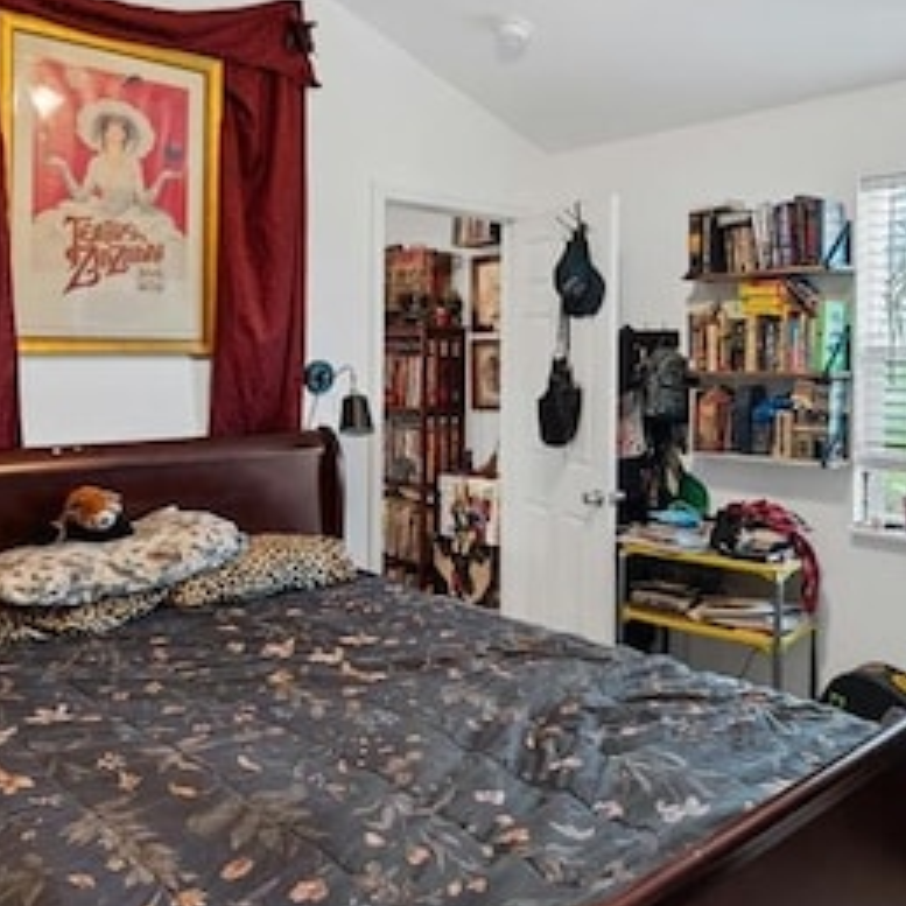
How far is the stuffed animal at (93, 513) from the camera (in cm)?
266.6
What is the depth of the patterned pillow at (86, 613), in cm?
240.4
